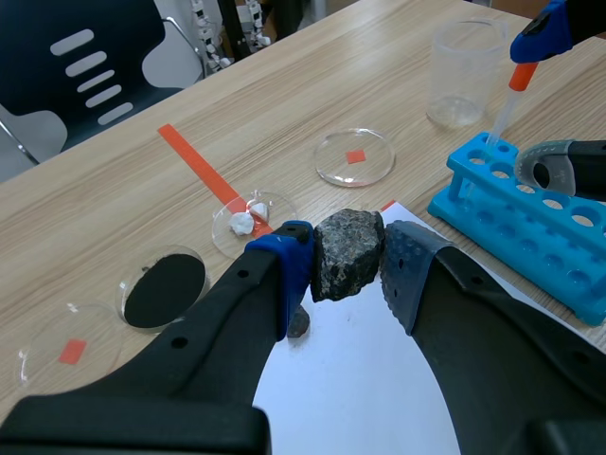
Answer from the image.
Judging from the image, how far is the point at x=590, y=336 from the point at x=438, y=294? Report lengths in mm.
250

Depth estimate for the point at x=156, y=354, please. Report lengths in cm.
7.3

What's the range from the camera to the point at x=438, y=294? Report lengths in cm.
10.6

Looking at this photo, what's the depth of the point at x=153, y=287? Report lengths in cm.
35.0

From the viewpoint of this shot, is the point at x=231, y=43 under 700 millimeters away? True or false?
False.

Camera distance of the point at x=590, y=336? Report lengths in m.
0.275

